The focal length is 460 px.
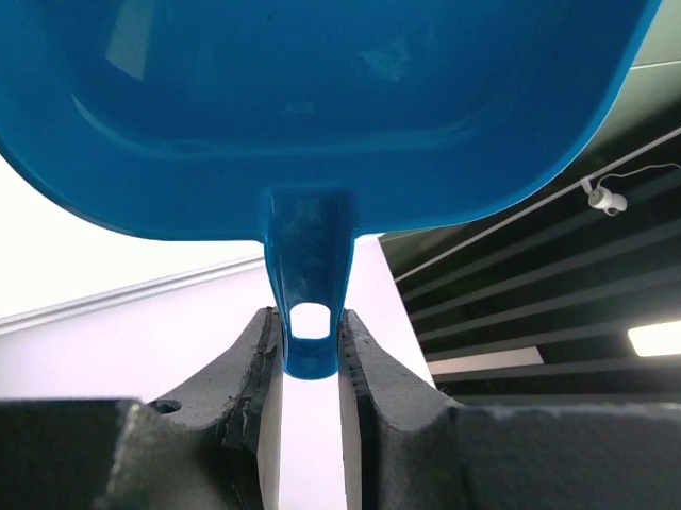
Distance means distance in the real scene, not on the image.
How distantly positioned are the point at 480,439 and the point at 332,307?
92mm

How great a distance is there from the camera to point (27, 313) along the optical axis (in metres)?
0.726

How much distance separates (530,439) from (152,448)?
2.8 centimetres

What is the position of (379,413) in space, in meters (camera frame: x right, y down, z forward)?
(0.005, 0.022, 0.063)

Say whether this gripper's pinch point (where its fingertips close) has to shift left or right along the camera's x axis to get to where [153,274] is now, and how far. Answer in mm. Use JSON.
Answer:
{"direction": "left", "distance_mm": 342}

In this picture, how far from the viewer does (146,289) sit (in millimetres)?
823

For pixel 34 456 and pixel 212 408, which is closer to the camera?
pixel 34 456

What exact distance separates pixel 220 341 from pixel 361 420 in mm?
793

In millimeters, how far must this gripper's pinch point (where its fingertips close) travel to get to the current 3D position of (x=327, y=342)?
21

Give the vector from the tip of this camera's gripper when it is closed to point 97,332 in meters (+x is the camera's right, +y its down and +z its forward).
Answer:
(-0.406, 0.111, 0.614)

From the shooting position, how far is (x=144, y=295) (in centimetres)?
80.6

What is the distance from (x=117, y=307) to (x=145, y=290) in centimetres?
5.5

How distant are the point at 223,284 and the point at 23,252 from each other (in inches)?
12.89

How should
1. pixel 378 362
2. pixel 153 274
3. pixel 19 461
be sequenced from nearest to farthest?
pixel 19 461, pixel 378 362, pixel 153 274

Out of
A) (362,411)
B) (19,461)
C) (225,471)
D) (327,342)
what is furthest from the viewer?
(327,342)

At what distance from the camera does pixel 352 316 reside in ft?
0.435

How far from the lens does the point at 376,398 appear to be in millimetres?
75

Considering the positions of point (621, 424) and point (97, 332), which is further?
point (97, 332)

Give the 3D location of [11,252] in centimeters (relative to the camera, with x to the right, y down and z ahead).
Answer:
(-46.8, -0.4, 62.8)

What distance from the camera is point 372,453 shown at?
60 mm

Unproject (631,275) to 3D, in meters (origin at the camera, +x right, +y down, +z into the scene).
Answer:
(0.842, 0.060, 1.371)

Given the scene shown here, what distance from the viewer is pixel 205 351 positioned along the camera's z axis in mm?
809

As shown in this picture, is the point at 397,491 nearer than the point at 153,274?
Yes

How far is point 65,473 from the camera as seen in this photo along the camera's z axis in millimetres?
29

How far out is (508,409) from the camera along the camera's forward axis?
0.034m

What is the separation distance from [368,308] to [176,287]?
1.189 ft

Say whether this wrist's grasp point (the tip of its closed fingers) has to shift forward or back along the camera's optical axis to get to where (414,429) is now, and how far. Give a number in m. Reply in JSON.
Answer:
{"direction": "back", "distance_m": 0.106}
